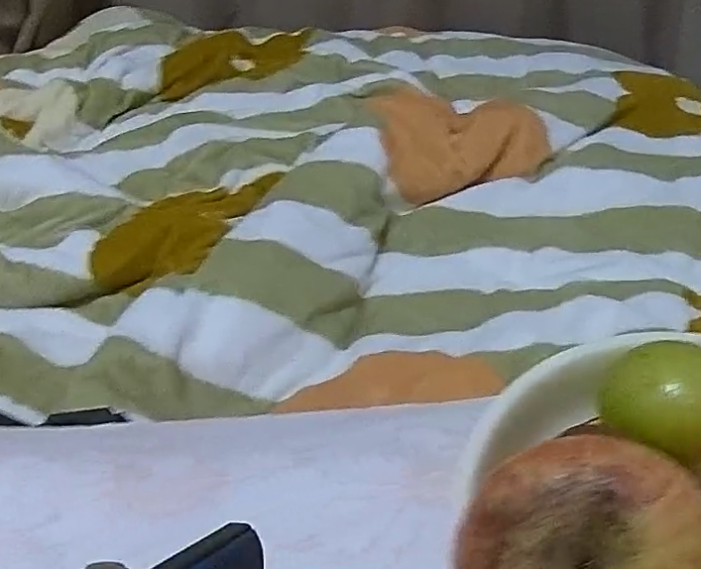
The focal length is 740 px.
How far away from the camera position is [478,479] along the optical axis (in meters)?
0.246

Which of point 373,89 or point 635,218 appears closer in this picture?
point 635,218

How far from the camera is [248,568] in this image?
0.134m

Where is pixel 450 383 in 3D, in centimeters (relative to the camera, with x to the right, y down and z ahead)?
(7.0, 6.9, 51.6)

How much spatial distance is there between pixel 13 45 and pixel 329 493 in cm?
125.2

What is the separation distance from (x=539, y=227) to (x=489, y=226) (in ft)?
0.172

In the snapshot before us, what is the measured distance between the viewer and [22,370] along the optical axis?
595mm

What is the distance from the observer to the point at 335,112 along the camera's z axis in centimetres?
89.1

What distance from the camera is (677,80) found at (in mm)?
1034

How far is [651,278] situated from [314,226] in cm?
32.0

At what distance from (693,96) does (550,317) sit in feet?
2.035

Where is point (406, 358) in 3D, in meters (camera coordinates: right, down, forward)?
(0.042, 0.056, 0.564)

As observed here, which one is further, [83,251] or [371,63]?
[371,63]

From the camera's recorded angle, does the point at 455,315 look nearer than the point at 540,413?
No

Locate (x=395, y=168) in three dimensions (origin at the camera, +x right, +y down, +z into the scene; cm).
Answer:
(4.4, -12.2, 77.3)

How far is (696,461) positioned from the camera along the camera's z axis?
0.814 feet

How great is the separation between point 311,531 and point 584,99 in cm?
81.1

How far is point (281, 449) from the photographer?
0.302 meters

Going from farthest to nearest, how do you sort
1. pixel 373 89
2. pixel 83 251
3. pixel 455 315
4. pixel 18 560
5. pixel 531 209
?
1. pixel 373 89
2. pixel 531 209
3. pixel 83 251
4. pixel 455 315
5. pixel 18 560

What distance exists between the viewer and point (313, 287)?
0.628m

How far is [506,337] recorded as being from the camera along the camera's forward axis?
1.880 ft

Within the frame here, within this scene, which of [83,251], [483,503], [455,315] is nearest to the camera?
[483,503]

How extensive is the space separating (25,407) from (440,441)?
0.391 meters
